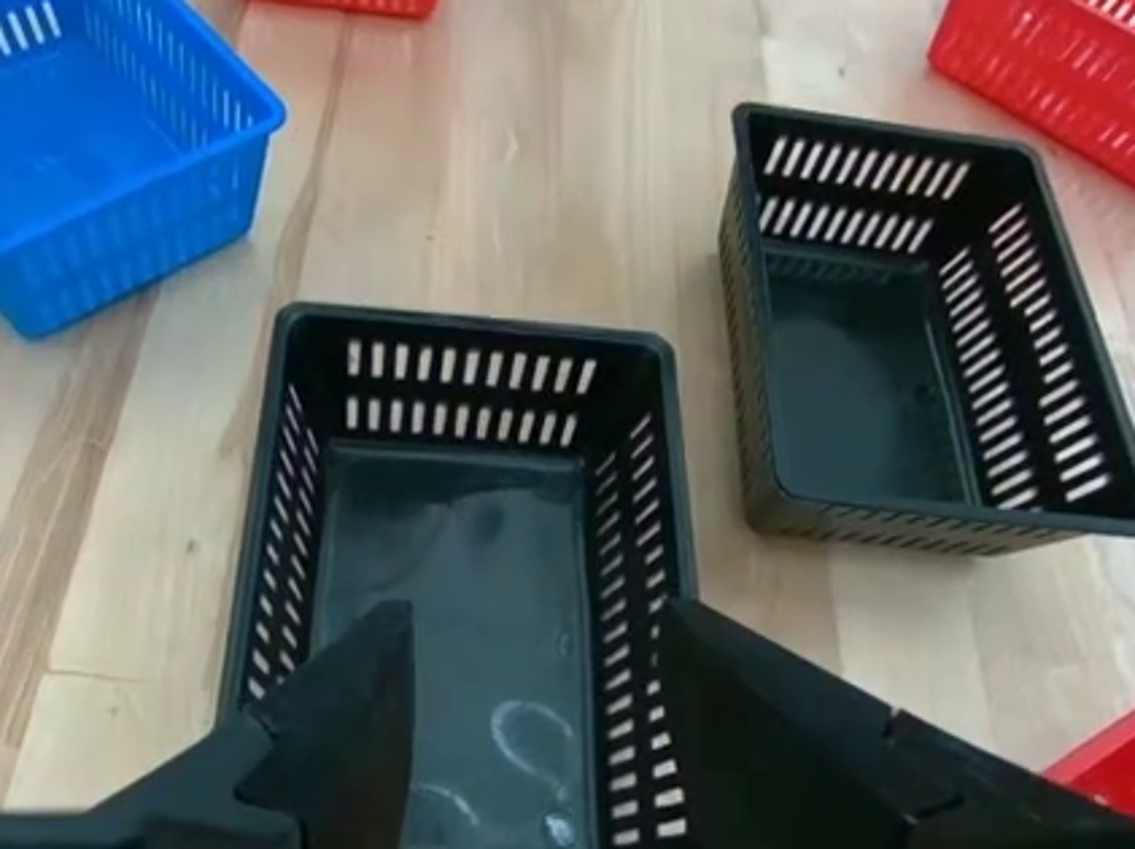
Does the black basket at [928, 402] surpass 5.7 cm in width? yes
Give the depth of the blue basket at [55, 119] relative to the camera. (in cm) 33.0 cm
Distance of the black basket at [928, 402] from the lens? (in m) 0.311 m
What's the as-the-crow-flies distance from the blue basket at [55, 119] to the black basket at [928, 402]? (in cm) 34.0 cm
